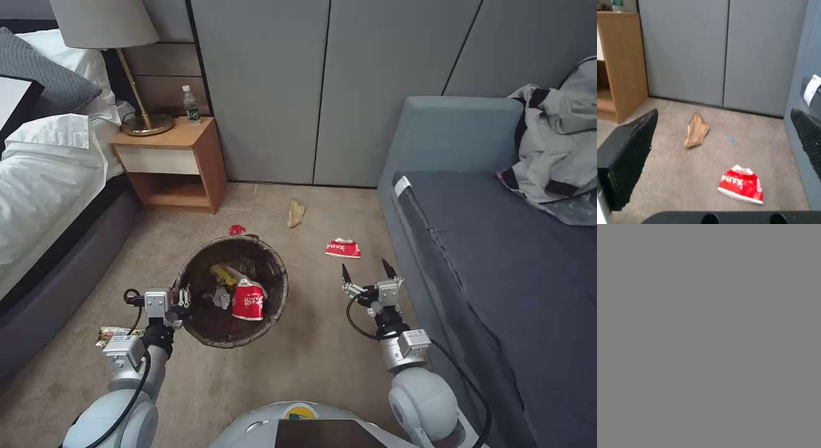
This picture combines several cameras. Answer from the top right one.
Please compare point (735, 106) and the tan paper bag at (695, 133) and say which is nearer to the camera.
the tan paper bag at (695, 133)

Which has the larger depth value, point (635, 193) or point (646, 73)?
point (646, 73)

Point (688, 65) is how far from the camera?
around 1.051 m

